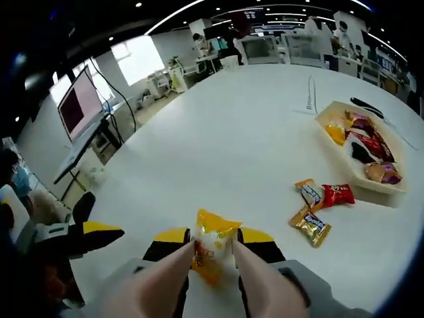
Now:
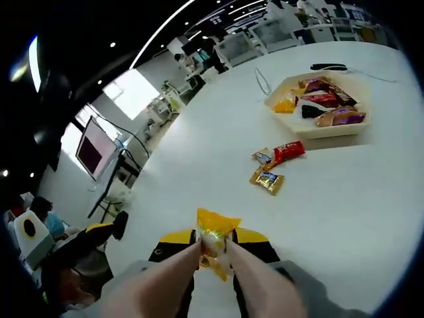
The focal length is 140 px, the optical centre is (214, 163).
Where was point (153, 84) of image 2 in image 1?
[161, 56]
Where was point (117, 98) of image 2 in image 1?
[122, 60]
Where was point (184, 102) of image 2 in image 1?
[186, 83]
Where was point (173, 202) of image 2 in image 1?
[160, 212]
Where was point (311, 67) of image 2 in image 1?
[352, 100]
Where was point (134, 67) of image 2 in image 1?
[149, 34]
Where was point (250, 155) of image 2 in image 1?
[290, 182]
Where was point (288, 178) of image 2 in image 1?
[333, 229]
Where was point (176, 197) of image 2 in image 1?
[166, 207]
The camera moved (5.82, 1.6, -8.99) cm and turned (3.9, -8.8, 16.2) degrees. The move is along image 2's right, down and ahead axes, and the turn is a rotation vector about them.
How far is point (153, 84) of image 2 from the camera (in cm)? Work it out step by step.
Match in image 1: (161, 56)
Lens distortion: too large to triangulate
Depth by eye ≈ 450.3 cm
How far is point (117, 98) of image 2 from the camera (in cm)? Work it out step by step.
Match in image 1: (122, 60)
Lens distortion: too large to triangulate
Depth by eye ≈ 361.5 cm
